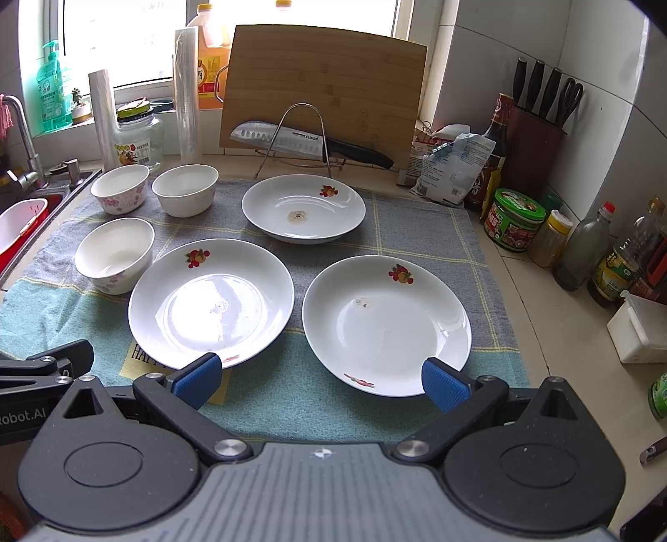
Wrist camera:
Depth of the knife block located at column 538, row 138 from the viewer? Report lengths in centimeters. Approximately 43.1 cm
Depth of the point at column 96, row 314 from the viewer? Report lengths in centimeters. Approximately 30.6 cm
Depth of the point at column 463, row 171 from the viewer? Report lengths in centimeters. Approximately 50.3 cm
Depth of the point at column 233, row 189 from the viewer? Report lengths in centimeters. Approximately 51.8 cm
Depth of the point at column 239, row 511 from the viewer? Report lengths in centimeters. Approximately 3.9 cm
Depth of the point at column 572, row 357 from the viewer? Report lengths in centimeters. Approximately 33.0 cm
